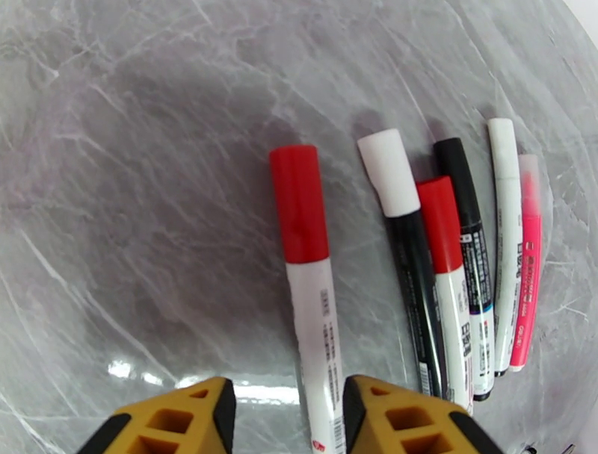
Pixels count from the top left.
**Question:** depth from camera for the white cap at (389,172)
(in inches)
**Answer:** Looks like 4.3 inches.

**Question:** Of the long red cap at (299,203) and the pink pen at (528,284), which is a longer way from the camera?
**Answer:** the pink pen

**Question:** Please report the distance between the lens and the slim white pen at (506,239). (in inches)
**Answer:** It's about 5.2 inches away.

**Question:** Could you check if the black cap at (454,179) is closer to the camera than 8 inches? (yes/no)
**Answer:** Yes.

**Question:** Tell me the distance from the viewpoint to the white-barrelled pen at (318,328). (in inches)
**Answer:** It's 4.1 inches away.

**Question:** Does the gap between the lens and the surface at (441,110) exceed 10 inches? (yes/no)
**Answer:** No.

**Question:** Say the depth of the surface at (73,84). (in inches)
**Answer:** 3.5 inches from the camera.

